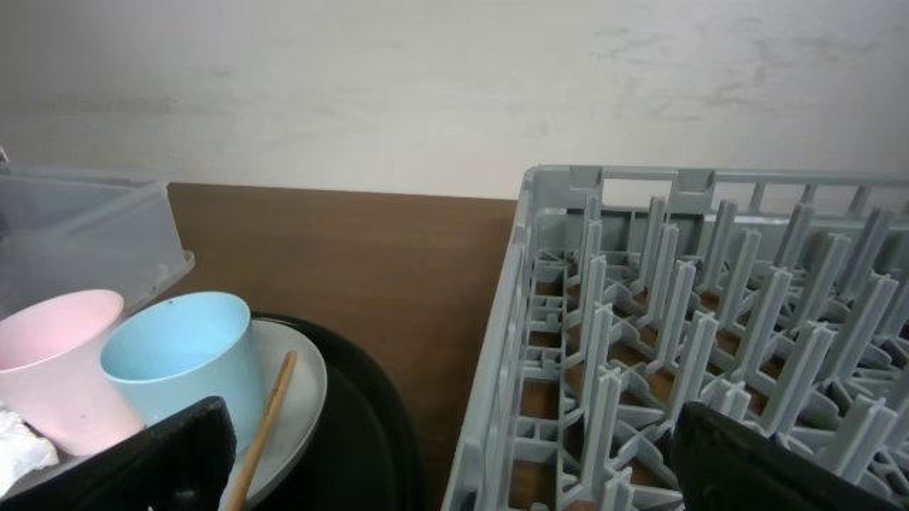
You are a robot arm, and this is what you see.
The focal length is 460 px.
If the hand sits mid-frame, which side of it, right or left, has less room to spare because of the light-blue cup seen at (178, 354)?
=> left
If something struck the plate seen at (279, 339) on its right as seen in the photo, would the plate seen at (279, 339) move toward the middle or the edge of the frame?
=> the edge
